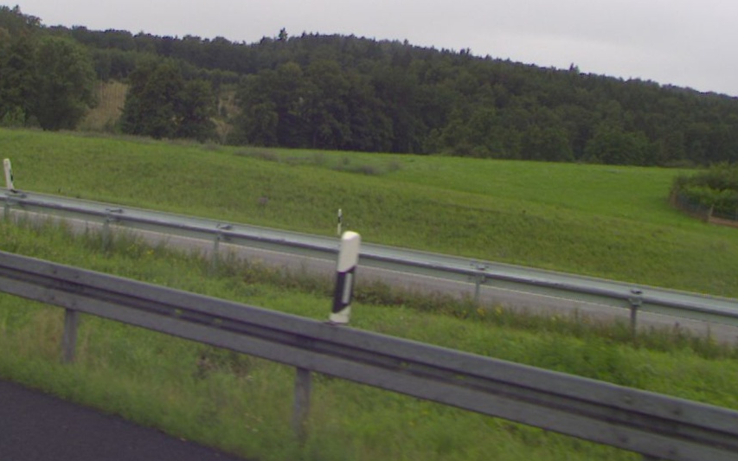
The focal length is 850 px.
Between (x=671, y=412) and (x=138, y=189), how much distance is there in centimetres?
3247

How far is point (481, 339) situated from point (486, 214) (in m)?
25.9

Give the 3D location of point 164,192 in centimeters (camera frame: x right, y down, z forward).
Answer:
(-905, -159, 3689)

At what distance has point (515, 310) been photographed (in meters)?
12.6

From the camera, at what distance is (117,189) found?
37.2m

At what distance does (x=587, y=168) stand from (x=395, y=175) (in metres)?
22.9

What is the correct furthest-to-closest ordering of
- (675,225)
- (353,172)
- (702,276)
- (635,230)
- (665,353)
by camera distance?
(353,172)
(675,225)
(635,230)
(702,276)
(665,353)

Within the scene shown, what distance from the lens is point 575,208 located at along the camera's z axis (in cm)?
3768

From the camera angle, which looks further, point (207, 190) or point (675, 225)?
point (675, 225)

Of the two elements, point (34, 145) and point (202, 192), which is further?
point (34, 145)

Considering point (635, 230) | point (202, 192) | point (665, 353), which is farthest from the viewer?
point (202, 192)

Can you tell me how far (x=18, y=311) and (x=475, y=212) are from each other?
2759cm

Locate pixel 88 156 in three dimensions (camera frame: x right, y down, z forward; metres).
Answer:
(-14.14, -3.60, 41.43)

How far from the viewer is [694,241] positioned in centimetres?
3334

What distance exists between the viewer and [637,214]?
4263 cm

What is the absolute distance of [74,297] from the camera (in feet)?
19.9

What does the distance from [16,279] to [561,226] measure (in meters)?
29.2

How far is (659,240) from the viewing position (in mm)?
33072

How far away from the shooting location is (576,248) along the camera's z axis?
1265 inches

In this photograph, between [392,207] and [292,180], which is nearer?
[392,207]

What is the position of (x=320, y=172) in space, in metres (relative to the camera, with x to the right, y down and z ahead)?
(-2.33, -2.60, 39.92)

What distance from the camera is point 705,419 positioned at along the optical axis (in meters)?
7.33

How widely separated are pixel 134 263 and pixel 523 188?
37.1 meters
